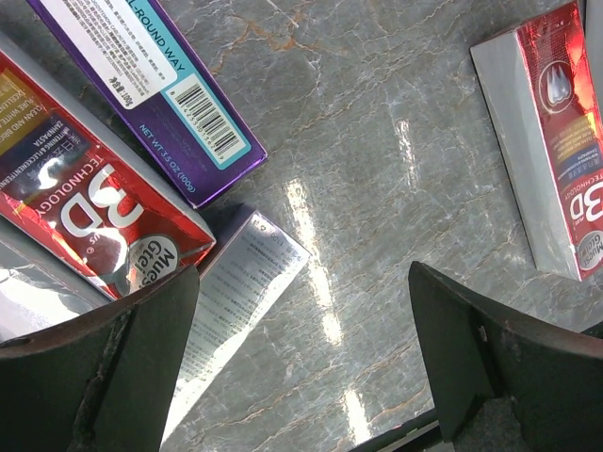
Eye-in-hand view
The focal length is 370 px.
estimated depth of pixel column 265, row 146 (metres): 0.23
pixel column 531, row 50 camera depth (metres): 0.24
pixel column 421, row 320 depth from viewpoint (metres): 0.13
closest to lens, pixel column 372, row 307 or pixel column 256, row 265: pixel column 256, row 265
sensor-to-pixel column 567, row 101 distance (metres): 0.26
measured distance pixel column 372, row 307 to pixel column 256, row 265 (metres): 0.11
